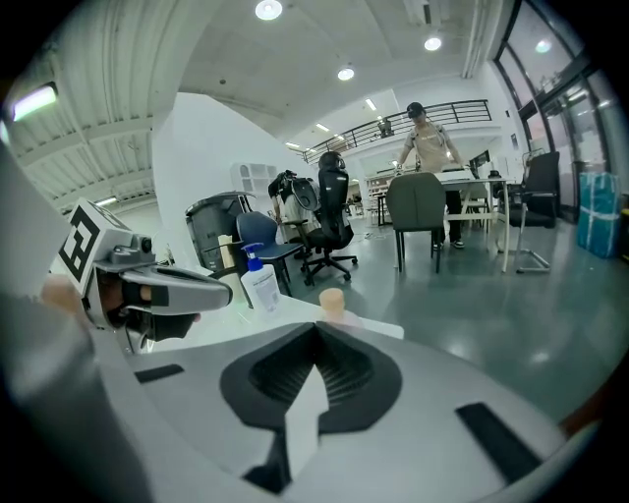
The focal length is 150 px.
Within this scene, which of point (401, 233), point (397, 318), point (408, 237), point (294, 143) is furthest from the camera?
point (294, 143)

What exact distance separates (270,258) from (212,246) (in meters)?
0.669

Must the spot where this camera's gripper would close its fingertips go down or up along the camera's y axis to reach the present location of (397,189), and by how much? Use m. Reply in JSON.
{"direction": "up", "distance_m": 0.455}

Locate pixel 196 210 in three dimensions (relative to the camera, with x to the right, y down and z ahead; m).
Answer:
(-1.114, -0.355, 1.161)

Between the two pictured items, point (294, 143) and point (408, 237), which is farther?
point (294, 143)

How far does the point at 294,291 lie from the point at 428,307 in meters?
1.074

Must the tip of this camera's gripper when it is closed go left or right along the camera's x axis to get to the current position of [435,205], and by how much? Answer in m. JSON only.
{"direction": "right", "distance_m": 0.831}

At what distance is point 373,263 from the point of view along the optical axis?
1.498m

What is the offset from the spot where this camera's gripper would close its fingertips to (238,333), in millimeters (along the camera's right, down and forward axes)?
(-157, 133, 169)

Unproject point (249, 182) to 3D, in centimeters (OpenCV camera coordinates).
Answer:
(-117.1, -119.6, 242.5)

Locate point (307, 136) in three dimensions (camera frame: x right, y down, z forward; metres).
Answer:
(-0.314, -5.282, 5.978)

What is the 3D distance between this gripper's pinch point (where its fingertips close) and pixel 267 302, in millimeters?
219

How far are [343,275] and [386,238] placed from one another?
4.429 ft

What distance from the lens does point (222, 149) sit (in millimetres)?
2071

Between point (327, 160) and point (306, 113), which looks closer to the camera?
point (327, 160)

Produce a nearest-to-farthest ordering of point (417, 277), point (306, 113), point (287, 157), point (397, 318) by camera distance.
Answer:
point (397, 318)
point (417, 277)
point (287, 157)
point (306, 113)

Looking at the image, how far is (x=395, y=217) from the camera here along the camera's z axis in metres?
1.004

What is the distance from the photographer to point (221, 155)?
2063mm

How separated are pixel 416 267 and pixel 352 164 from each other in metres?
5.032

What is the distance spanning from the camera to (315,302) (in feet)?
3.613

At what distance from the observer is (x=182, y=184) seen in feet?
5.254

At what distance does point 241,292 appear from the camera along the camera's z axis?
15.27 inches

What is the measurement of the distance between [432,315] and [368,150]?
555.0 centimetres

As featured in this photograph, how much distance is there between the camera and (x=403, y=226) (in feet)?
3.283

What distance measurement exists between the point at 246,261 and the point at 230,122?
3.400 meters

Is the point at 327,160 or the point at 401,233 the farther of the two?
the point at 401,233

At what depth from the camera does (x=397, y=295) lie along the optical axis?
0.938 meters
